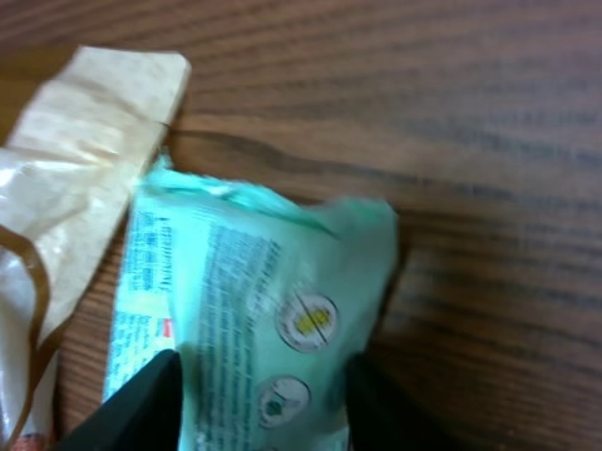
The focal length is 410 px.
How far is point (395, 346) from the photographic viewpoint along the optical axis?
4.25 inches

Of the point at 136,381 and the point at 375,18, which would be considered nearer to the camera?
the point at 136,381

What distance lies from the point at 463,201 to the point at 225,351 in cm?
6.8

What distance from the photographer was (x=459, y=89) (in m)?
0.106

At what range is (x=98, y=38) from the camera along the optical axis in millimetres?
148

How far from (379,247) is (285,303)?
1.20 inches

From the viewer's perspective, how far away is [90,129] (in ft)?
0.387

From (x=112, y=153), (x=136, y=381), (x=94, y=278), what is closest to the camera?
(x=136, y=381)

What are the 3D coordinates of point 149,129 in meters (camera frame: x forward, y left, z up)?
(0.123, 0.047, 0.030)

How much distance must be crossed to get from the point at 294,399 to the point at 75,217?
3.37 inches

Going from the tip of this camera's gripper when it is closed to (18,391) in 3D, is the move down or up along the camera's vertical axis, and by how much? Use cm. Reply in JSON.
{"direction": "down", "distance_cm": 2.2}

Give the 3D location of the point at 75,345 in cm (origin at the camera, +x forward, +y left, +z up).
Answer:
(14.4, 8.3, -4.4)

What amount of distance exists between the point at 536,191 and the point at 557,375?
1.67 inches

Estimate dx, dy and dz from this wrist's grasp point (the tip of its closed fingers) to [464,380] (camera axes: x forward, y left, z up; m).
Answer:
(0.008, -0.048, -0.003)

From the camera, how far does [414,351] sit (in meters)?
0.106

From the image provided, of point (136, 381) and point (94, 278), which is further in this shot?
point (94, 278)

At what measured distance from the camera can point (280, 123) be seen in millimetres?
122

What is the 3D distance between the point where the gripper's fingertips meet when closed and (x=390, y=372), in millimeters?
34

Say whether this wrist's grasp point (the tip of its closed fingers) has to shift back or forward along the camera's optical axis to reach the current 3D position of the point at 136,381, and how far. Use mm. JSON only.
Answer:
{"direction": "back", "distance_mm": 21}

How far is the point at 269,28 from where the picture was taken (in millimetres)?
125

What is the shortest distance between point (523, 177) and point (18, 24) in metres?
0.200

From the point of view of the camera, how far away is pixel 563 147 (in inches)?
3.88

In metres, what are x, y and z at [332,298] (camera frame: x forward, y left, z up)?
(0.089, -0.007, -0.016)

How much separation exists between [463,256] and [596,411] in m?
0.042

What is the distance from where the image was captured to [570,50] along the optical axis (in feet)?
0.326

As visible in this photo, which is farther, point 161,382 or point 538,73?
point 538,73

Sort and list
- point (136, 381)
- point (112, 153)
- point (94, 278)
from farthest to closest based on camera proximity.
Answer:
point (94, 278)
point (112, 153)
point (136, 381)
